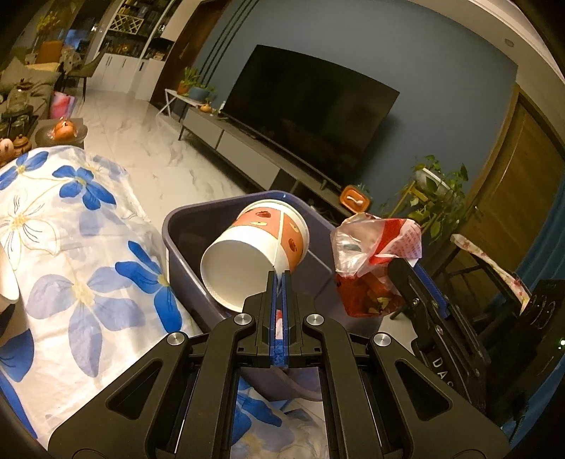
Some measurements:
Which of these is closer to the viewer: the point at <241, 43> or the point at <167, 65>?

the point at <241, 43>

Between the point at <167, 65> and the point at <192, 133>, what's the distance?

8.3 ft

Who is nearer to the camera, the point at <411, 302> or the point at <250, 310>?

the point at <250, 310>

Who's closer to the camera, the point at <121, 233> or the point at <269, 85>?

the point at <121, 233>

Length of the straight line joining the point at <411, 302> and the point at <250, 310>?

0.3 ft

